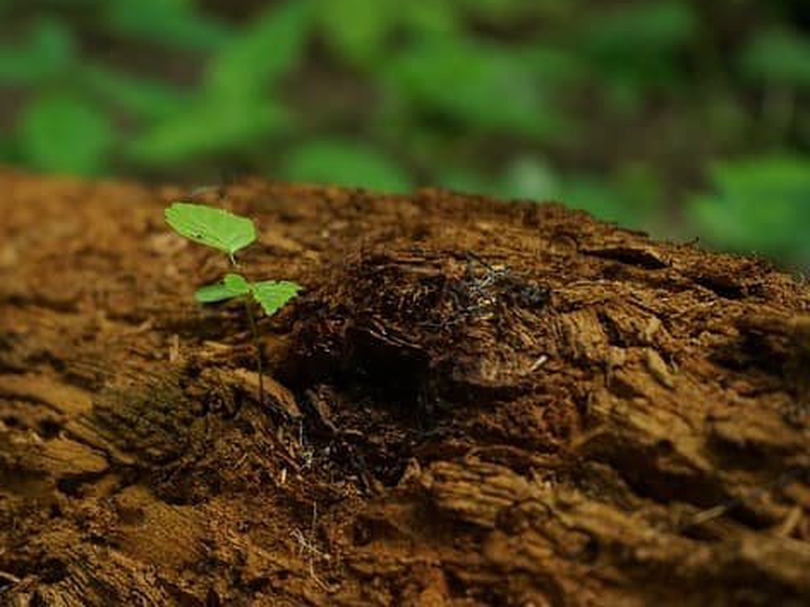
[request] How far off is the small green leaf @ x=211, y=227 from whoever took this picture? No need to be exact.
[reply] Roughly 45 cm from the viewpoint.
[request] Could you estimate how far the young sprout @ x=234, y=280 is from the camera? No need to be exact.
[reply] Roughly 44 cm from the viewpoint.
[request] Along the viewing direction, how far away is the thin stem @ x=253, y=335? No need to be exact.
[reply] Roughly 48 cm from the viewpoint.
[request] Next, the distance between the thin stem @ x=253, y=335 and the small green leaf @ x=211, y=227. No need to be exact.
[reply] Approximately 4 cm.
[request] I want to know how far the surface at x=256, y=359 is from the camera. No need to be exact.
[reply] Roughly 47 cm from the viewpoint.
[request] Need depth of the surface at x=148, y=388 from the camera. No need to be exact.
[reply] I'd estimate 48 cm.
